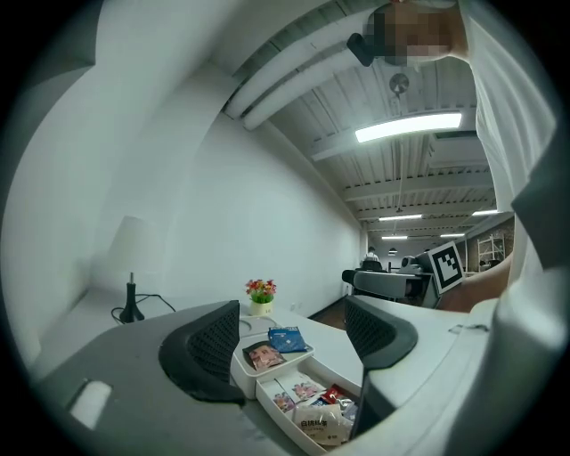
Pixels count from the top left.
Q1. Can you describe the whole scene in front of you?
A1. My gripper's two dark, textured fingers are above a white surface, near an open drawer filled with assorted packets, with more packets on top of the white unit. A lamp with a white shade and a small pot of colourful flowers stand by a plain white wall. Behind them is a large room with desks, chairs and bright ceiling lights, and a person in white is on the right.

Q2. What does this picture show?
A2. It shows a wide-angle view from a gripper facing an open white drawer of packets in an office-like room, with a lamp, a flower pot and a person nearby.

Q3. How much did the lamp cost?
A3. I can't tell its price from the photo.

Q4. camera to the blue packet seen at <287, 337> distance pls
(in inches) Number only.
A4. 12.9

